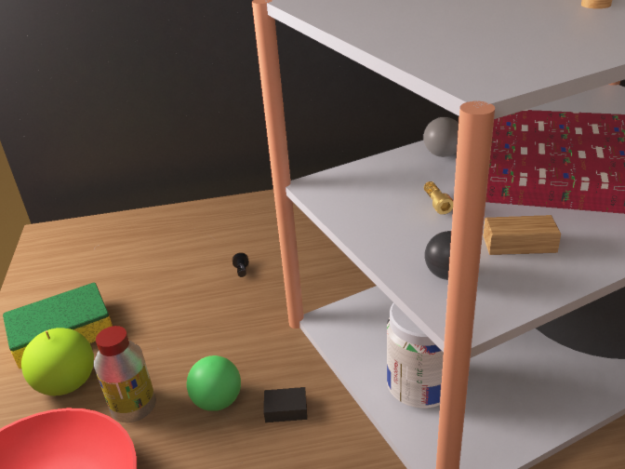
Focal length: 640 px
> please estimate depth for the ball at 213,382
Round it. Say it as you would aloud.
sixty-five centimetres
> please estimate depth for the book at 604,165
Round it. Say it as you would aloud.
sixty centimetres
> please estimate depth for the spot at 374,162
Round it. Say it as you would aloud.
seventy centimetres
> please estimate depth for the bottle at 123,376
Round it. Say it as you would aloud.
sixty-four centimetres
> please estimate depth for the block at 521,234
Round it. Say it as you would aloud.
fifty-three centimetres
> please estimate depth for the spot at 554,377
Round it. Say it as you would aloud.
sixty-seven centimetres
